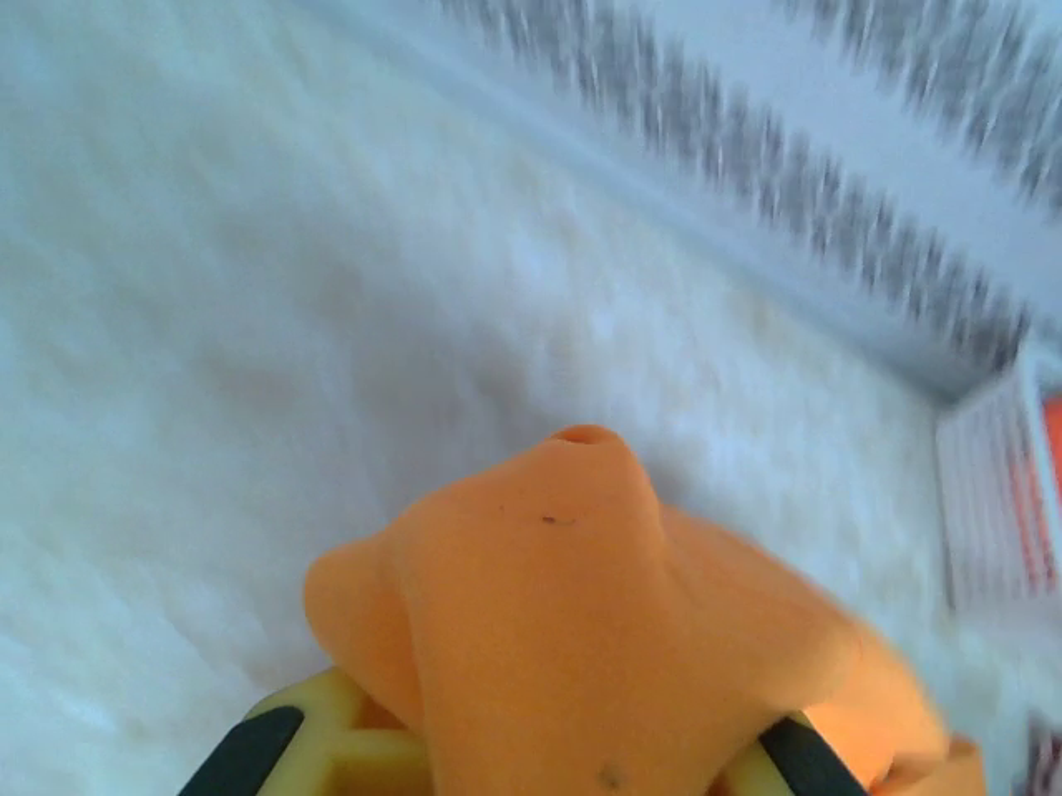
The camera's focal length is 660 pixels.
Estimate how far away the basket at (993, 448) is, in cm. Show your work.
True size ≈ 19.9 cm
Edge pixels: (998, 375), (998, 617)
Size in the image = 617 - 375 = 242 px
Distance from the camera = focal length · true size / size in the image = 660 · 19.9 / 242 = 54.3 cm
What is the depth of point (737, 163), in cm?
51.0
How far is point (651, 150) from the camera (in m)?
0.518
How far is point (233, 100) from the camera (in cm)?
39.6
